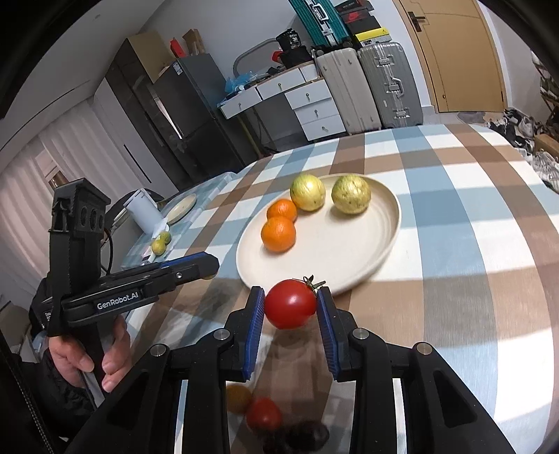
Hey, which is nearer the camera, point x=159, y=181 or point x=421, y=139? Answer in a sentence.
Of point x=159, y=181 and point x=421, y=139, nearest the camera position is point x=421, y=139.

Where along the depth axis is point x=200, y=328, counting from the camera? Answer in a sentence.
The camera sees point x=200, y=328 at a depth of 232mm.

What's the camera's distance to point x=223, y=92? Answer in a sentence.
From where the picture was taken, point x=223, y=92 is about 1781mm away.

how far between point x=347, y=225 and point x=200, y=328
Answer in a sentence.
The distance separating point x=347, y=225 and point x=200, y=328 is roughly 218mm.

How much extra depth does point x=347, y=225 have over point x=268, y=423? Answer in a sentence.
The depth offset of point x=347, y=225 relative to point x=268, y=423 is 138mm.

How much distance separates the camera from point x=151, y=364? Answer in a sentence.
The range from the camera to point x=151, y=364 is 56mm.

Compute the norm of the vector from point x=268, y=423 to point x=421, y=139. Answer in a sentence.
Measured in 3D, the distance from point x=268, y=423 to point x=421, y=139 is 473mm.

